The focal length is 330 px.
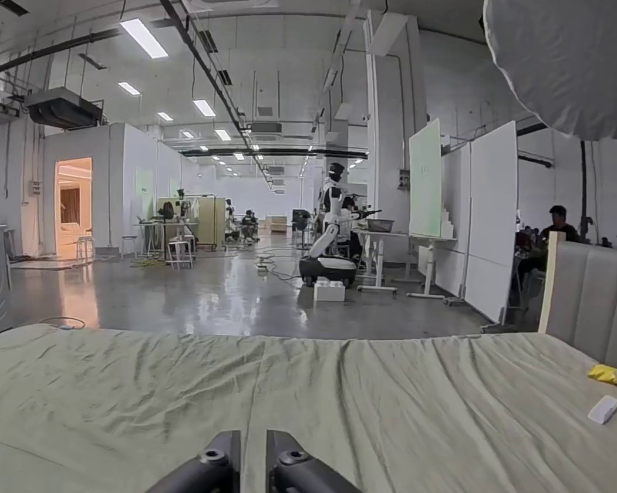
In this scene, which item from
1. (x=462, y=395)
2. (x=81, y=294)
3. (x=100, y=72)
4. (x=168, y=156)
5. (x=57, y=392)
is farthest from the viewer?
(x=168, y=156)

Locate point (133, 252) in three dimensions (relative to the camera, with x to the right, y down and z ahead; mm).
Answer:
(-3646, 51, 6370)

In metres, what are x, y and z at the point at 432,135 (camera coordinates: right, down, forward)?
(1.563, -1.382, 3.905)

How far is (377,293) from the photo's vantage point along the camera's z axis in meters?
4.03

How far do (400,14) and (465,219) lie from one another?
2636mm

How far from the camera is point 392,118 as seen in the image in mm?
5856

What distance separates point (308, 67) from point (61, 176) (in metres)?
6.05

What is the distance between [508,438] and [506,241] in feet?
8.34

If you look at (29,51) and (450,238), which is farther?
(29,51)

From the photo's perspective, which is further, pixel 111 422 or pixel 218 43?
pixel 218 43

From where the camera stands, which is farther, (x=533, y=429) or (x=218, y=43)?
(x=218, y=43)

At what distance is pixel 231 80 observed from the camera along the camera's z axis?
7163mm

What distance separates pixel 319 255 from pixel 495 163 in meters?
2.37

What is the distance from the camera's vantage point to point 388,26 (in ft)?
12.46

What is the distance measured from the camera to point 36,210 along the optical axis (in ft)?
18.53

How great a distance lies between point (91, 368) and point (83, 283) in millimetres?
4221

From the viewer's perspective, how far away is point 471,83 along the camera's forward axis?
21.960ft

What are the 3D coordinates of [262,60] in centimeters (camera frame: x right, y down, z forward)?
(-86.5, -412.7, 668.7)

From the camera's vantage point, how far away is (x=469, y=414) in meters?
0.58

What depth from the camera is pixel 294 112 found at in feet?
25.62

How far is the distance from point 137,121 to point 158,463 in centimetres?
833.0

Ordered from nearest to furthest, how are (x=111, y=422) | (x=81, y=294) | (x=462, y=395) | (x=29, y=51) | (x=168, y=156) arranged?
(x=111, y=422) < (x=462, y=395) < (x=81, y=294) < (x=29, y=51) < (x=168, y=156)

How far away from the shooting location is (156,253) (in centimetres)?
615.2
